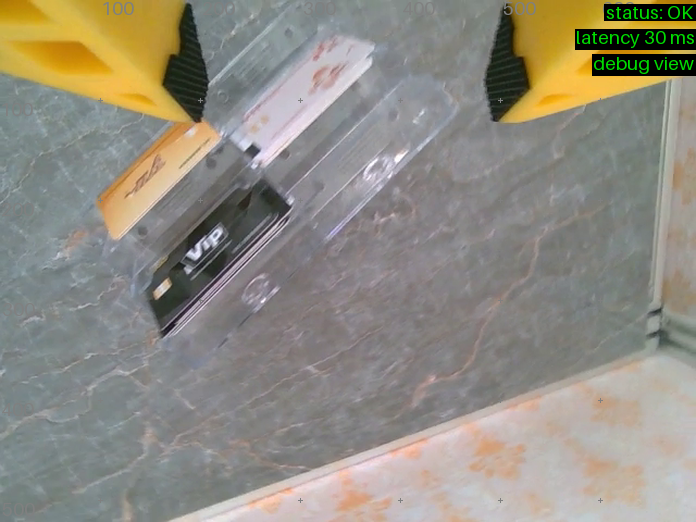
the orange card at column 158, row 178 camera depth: 25.2 cm
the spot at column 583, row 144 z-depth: 38.3 cm
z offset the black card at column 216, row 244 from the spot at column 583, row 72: 16.4 cm
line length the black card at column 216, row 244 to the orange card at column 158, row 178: 6.0 cm
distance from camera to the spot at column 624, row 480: 36.4 cm
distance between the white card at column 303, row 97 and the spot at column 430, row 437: 34.0 cm
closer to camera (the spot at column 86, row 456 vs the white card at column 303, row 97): the white card at column 303, row 97
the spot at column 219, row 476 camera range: 36.2 cm
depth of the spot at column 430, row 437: 42.2 cm
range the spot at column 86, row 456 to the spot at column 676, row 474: 48.2 cm
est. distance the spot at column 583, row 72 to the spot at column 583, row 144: 36.5 cm
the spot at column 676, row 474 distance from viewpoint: 36.2 cm
